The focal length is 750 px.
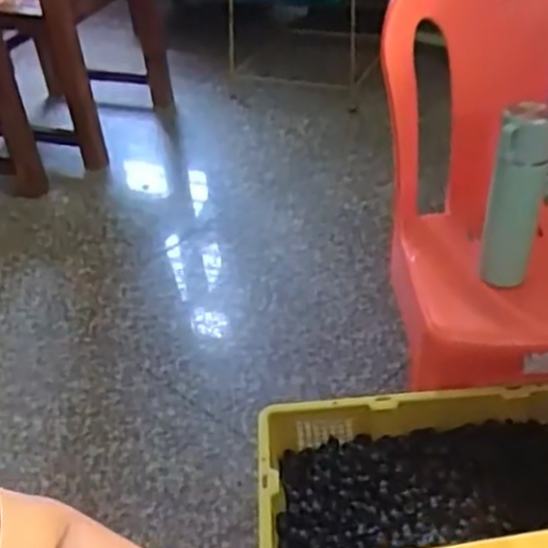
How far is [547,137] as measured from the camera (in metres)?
0.866

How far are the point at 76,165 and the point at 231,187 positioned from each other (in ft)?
1.347

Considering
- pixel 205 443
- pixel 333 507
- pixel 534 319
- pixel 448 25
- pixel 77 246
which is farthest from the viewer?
pixel 77 246

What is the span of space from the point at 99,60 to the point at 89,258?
3.707 ft

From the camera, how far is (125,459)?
118.9cm

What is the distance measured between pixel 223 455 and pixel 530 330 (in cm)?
52.6

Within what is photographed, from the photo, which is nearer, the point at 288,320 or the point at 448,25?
the point at 448,25

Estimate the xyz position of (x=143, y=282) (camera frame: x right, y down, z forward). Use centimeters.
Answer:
(-26.8, 1.7, 155.3)

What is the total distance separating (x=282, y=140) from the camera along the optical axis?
6.375 feet

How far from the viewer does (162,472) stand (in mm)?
1168

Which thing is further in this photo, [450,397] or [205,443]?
[205,443]

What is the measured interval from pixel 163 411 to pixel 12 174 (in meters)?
0.871

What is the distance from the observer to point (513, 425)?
93.5 centimetres

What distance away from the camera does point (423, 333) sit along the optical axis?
2.960 feet

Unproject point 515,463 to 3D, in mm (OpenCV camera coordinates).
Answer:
(290, 227, 883)

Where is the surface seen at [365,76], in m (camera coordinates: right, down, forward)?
(0.238, -0.510, 1.951)

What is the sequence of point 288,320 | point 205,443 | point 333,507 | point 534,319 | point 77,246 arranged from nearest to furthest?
point 333,507
point 534,319
point 205,443
point 288,320
point 77,246

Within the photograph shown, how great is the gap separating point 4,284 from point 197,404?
1.746 feet

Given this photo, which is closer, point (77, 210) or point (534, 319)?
point (534, 319)

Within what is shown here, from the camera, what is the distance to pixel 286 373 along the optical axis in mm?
1293

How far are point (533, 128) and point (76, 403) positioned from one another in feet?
2.848

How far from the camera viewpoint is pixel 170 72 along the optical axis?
2231 millimetres

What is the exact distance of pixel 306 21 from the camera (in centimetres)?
233.5
